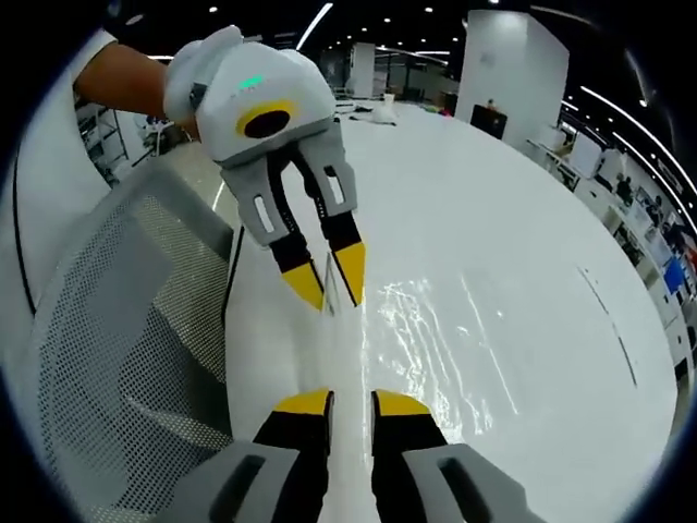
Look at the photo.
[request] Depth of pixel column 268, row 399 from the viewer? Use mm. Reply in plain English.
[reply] 161 mm from the camera.
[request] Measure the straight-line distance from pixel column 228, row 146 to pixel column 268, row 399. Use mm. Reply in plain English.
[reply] Somewhere around 181 mm.
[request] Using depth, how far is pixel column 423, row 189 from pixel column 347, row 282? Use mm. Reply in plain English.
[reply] roughly 300 mm
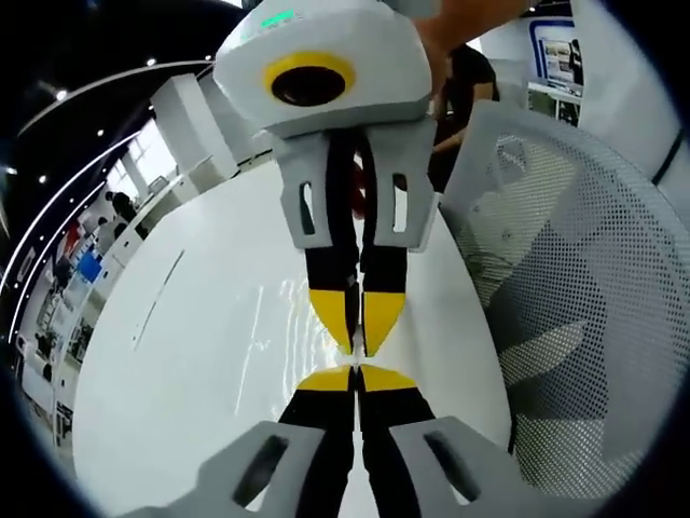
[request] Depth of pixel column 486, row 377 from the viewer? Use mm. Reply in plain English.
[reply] 145 mm from the camera.
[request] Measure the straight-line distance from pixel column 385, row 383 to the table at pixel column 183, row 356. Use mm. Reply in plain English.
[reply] Somewhere around 309 mm.
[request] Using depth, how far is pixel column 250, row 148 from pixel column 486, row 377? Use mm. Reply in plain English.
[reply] roughly 4775 mm
